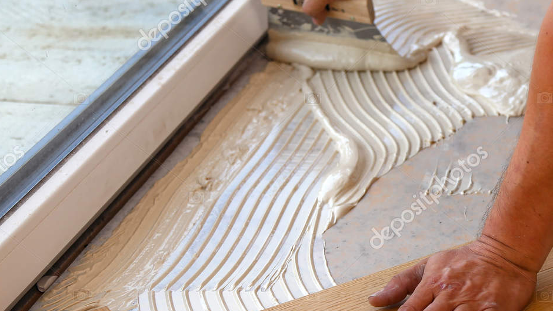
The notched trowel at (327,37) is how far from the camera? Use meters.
~1.55 m
